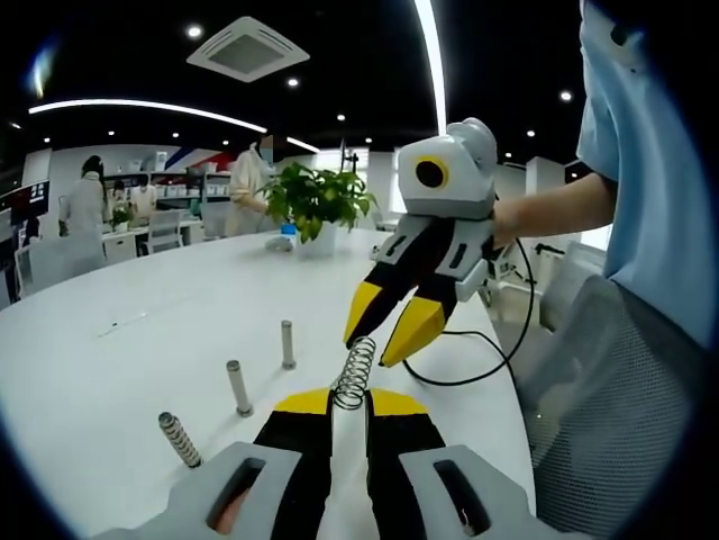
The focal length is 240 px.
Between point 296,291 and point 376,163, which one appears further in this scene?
point 376,163

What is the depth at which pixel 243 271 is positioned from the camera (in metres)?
0.60

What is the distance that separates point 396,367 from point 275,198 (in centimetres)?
67.8

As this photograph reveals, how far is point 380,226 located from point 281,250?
2.81m

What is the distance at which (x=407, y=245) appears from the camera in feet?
0.61

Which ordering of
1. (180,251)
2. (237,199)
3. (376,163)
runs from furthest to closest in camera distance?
(376,163) > (237,199) > (180,251)

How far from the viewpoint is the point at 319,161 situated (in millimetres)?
5633

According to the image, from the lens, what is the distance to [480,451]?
0.14 meters

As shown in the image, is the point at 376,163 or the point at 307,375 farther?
the point at 376,163

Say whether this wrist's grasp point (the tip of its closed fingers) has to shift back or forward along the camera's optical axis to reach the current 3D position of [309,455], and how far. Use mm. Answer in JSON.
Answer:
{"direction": "back", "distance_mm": 59}

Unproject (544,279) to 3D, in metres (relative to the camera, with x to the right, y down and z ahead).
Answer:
(2.869, -0.021, 2.721)

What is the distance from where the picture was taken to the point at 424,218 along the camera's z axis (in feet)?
0.65

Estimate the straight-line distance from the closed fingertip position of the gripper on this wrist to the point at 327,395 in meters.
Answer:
0.03

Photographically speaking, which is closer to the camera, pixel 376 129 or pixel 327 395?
pixel 327 395

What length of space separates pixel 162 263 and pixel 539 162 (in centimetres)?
518.4

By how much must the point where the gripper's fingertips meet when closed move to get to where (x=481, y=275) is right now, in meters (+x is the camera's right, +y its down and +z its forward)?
(0.086, -0.063, 0.034)

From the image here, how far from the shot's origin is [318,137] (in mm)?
4980

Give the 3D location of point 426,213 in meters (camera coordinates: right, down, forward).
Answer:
(0.063, -0.058, 0.193)

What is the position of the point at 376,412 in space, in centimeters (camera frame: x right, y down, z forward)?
(0.9, 5.2, 8.4)

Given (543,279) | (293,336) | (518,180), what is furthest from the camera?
(518,180)

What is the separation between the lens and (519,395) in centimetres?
21.4

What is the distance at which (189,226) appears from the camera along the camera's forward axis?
2482 millimetres

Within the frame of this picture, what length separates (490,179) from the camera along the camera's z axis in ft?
0.49

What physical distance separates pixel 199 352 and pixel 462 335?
38.6 centimetres

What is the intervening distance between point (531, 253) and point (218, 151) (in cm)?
739.9

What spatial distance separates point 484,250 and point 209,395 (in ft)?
0.92

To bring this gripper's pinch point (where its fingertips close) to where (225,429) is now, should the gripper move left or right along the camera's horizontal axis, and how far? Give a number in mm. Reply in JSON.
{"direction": "left", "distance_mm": 114}
